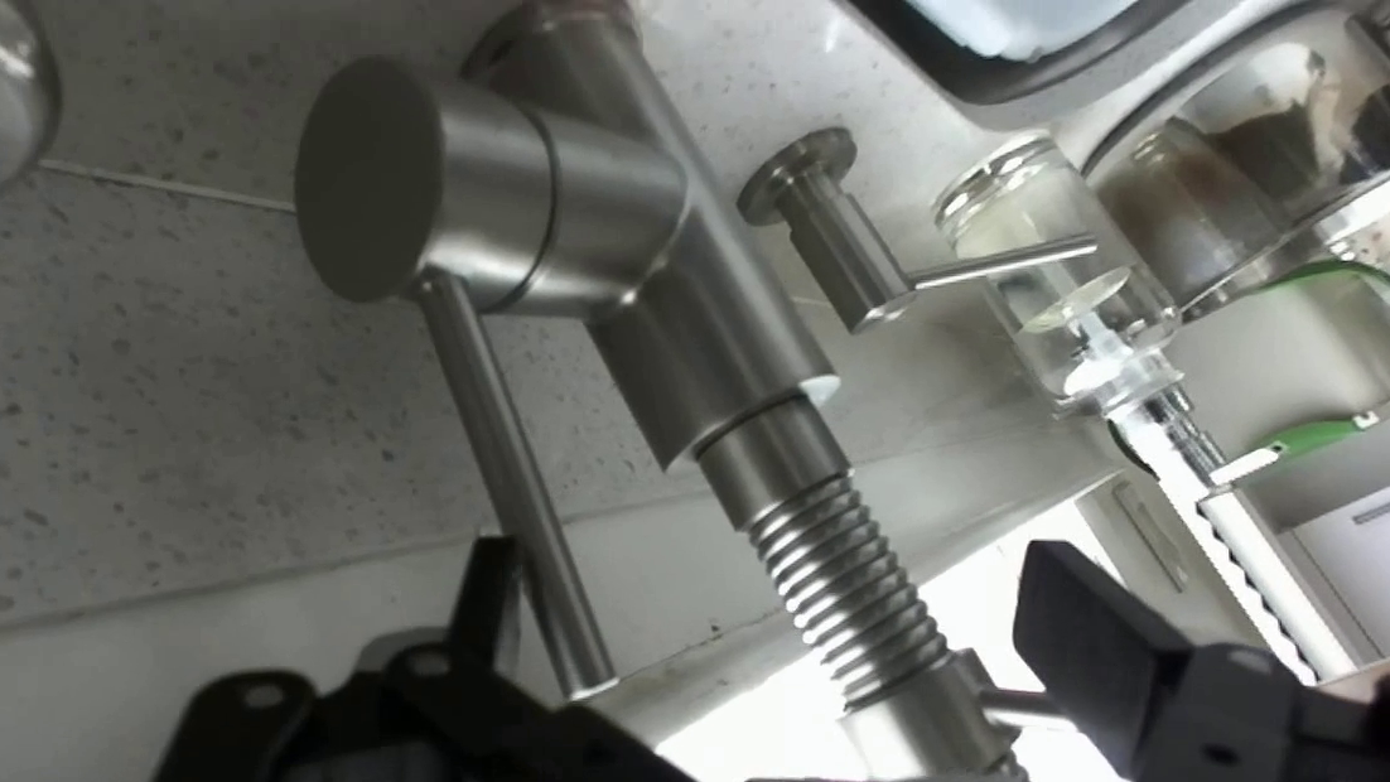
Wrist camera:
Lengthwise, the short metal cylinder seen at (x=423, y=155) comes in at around 51 millimetres.
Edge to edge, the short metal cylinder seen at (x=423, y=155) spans 34 millimetres.
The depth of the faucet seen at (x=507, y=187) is 173 millimetres.
